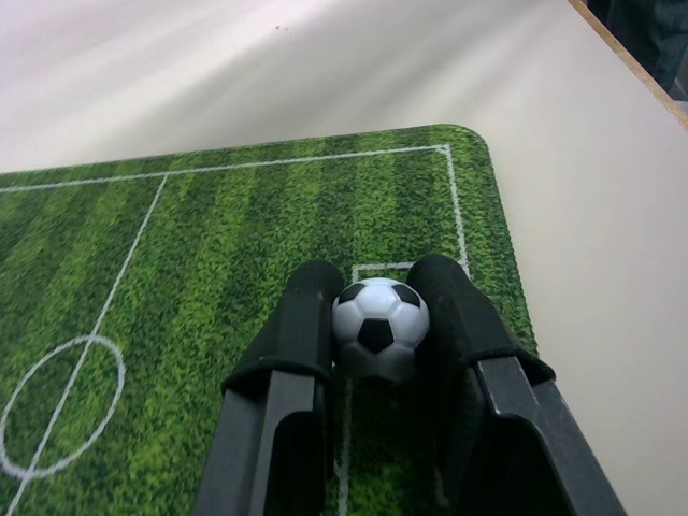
How far is the tiny black-and-white soccer ball @ (x=378, y=328) from me, looking through this camera? A rough figure will do.
0.08 meters
Let me check the distance from point (x=108, y=332) to the tiny black-and-white soccer ball @ (x=378, y=328). A rough figure will do.
0.09 meters
How far into the scene is point (x=108, y=332), counting from the camera? A rough figure will do.
0.12 meters
How far into the scene is point (x=457, y=94), counting from the camera? A rough figure will do.
0.16 meters
Would you say point (x=546, y=320) is behind point (x=533, y=44), depth-wise, from the camera's view?
Nope
